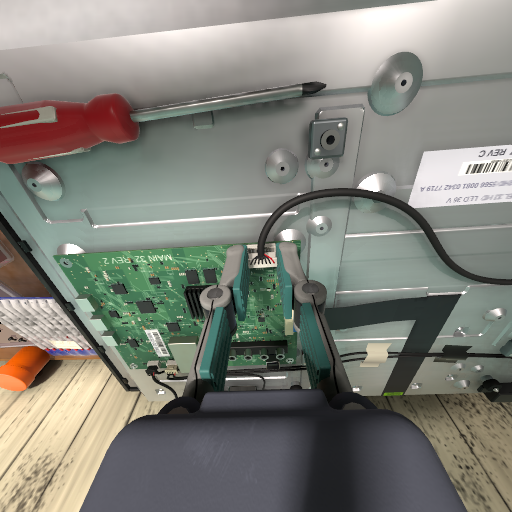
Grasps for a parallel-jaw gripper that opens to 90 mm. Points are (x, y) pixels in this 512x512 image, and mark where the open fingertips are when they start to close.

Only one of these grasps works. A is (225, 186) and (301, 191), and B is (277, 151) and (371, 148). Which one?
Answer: B

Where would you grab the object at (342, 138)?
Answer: [[288, 151], [361, 146]]

